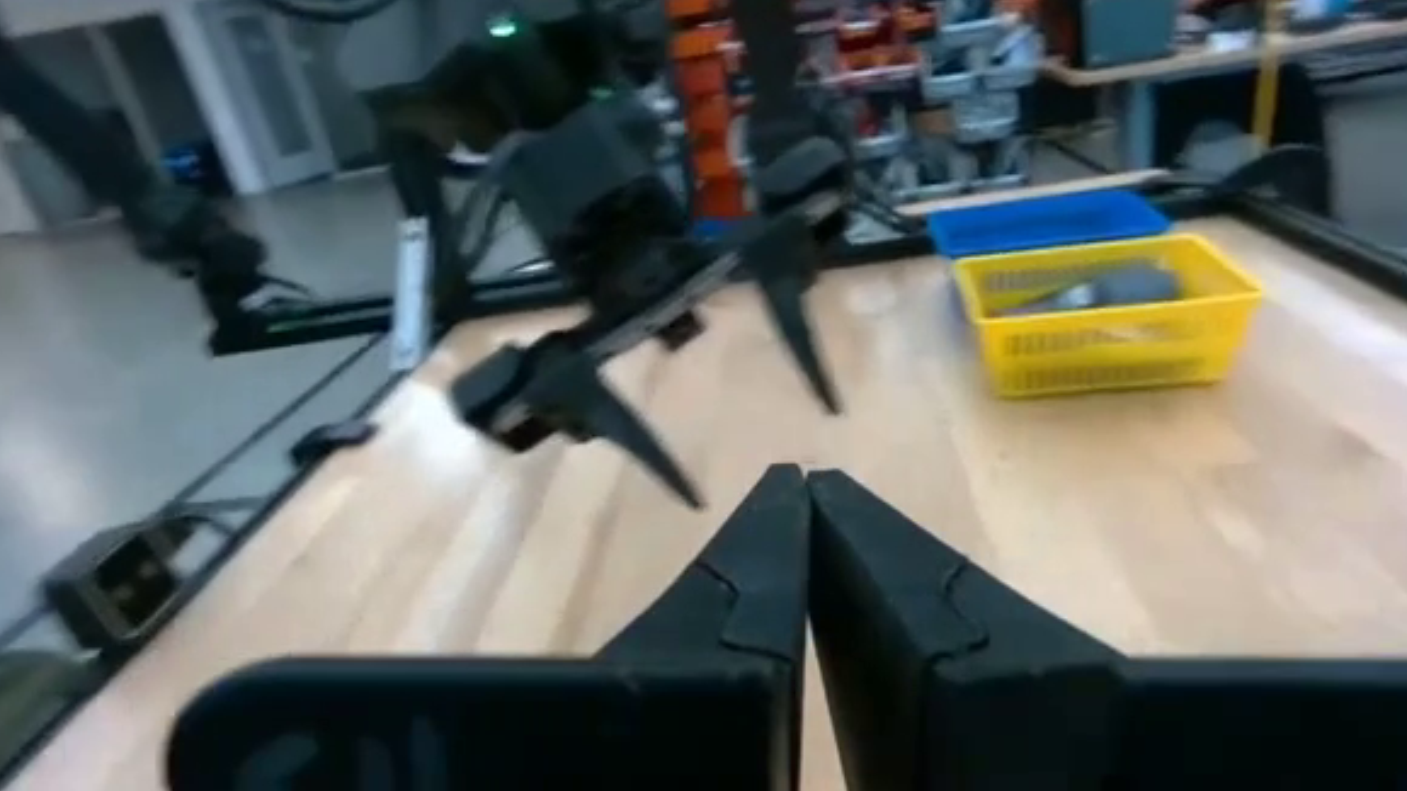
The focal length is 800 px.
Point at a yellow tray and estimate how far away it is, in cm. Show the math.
Pixel: (1168, 343)
Opposite edges: (976, 332), (1260, 300)
Size in the image = √((1260 - 976)² + (332 - 300)²) = 286 px
Real size ≈ 14.0 cm
Distance = focal length · real size / size in the image = 800 · 14.0 / 286 = 39.2 cm
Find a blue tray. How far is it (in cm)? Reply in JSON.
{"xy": [1102, 214], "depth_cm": 57.8}
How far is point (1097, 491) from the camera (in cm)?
36.6
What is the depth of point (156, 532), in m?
0.395
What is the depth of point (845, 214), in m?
0.333
